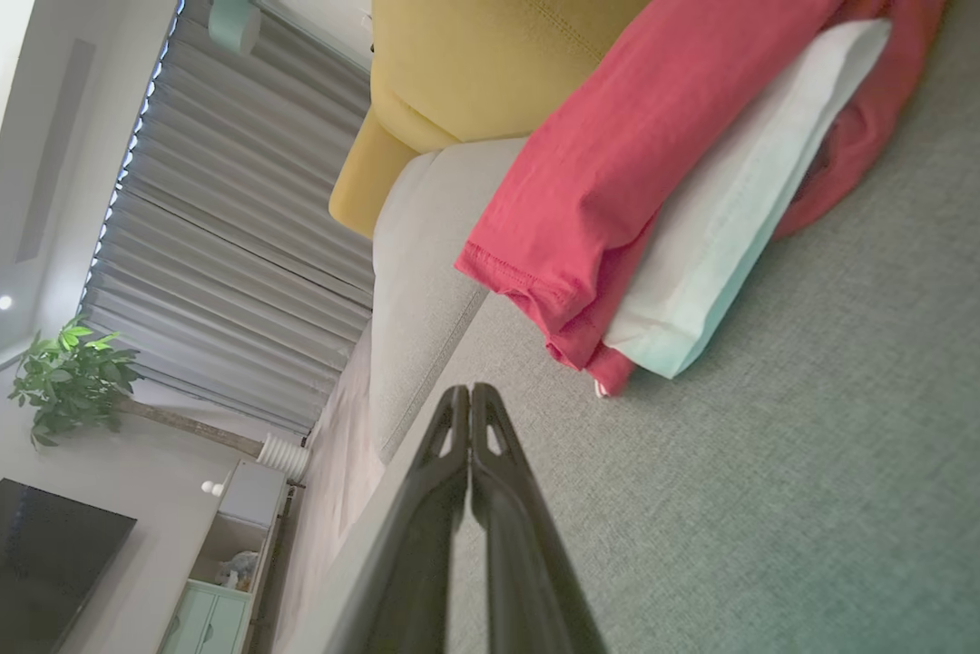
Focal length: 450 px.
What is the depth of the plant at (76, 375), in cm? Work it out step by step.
Physical size ~ 74.5 cm
Edges: (46, 445), (93, 337)
Size in pixels = sqrt((93 - 46)**2 + (445 - 337)**2) = 118 px
Depth = focal length * physical size / size in pixels = 450 * 74.5 / 118 = 284.1 cm
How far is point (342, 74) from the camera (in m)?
3.144
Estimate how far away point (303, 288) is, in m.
3.648
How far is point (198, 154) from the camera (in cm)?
317.1
